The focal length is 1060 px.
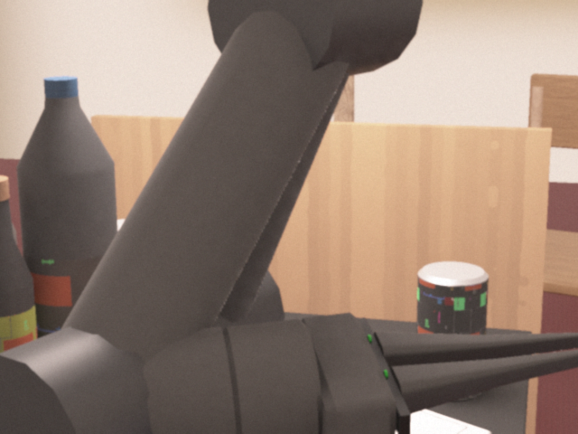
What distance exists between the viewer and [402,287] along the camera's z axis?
4.729 feet

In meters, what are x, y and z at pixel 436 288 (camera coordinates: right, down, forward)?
(0.137, 0.067, 0.985)

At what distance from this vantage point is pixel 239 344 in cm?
53.2

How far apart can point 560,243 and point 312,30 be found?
2.084m

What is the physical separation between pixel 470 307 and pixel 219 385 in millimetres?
509

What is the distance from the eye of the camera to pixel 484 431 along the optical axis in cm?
80.2

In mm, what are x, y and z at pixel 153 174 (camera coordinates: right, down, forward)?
(-74, -23, 577)

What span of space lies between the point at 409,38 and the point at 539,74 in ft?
6.663

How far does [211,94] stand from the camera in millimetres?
584

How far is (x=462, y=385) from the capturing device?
54.9cm

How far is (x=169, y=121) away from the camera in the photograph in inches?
57.59

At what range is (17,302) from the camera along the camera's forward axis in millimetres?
913

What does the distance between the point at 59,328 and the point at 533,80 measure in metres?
1.893

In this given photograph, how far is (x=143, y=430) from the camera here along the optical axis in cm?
50.8

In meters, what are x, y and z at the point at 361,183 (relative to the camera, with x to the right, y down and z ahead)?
(0.097, -0.044, 1.419)

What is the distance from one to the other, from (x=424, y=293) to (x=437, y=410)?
11.0 cm

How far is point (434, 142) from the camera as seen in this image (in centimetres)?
138.2

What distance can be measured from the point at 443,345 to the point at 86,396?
0.197 metres
